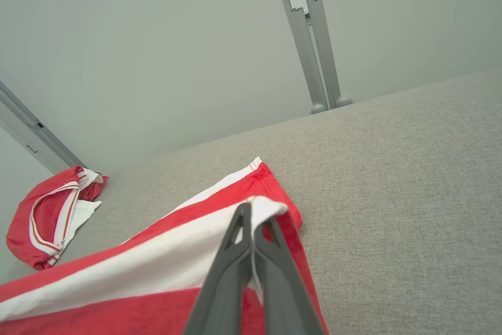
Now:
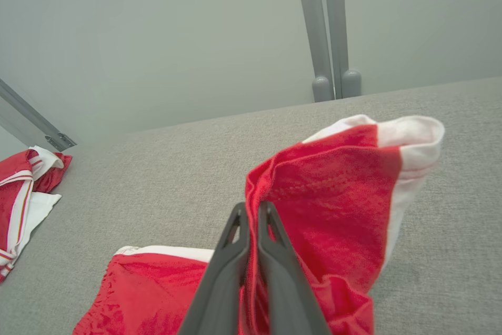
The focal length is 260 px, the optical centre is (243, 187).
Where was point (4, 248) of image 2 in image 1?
[52, 242]
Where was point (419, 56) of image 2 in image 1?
[398, 80]
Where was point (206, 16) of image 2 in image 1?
[220, 62]
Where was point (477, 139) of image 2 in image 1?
[435, 113]
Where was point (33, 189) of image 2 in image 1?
[79, 197]
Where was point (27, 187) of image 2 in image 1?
[74, 195]
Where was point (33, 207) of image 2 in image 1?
[78, 212]
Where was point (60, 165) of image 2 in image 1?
[100, 180]
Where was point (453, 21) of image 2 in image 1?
[421, 49]
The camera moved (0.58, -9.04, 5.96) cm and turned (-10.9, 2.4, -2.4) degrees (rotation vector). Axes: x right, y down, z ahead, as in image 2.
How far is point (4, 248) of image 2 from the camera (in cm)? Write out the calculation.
Same point in image 1: (52, 242)
Lens distortion: too large to triangulate
Depth by eye ≈ 36.9 cm
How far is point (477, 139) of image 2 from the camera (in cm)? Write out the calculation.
Same point in image 1: (435, 113)
Lens distortion: too large to triangulate
Depth by eye ≈ 22.9 cm
